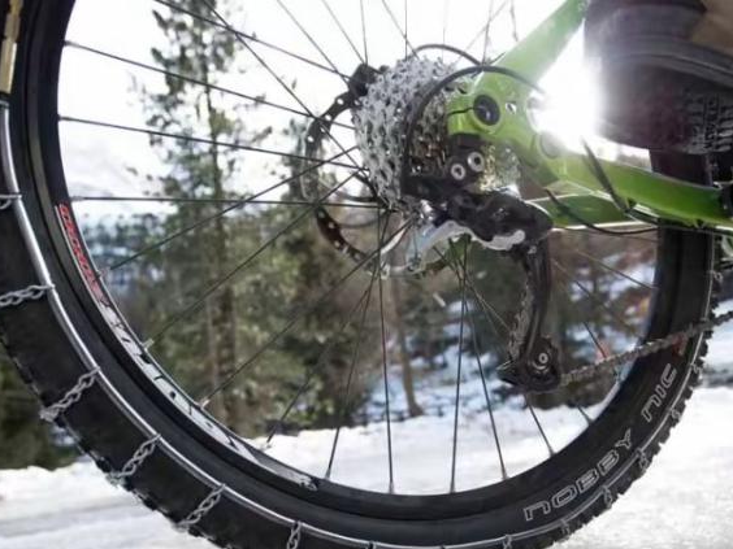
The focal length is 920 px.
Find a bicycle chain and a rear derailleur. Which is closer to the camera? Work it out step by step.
Bicycle chain: pixel (662, 341), depth ≈ 77.2 cm
Rear derailleur: pixel (514, 240), depth ≈ 68.3 cm
Comparison: 68.3 < 77.2
Closer: rear derailleur
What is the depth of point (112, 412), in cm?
58.9
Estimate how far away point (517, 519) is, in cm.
70.6
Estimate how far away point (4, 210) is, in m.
0.58
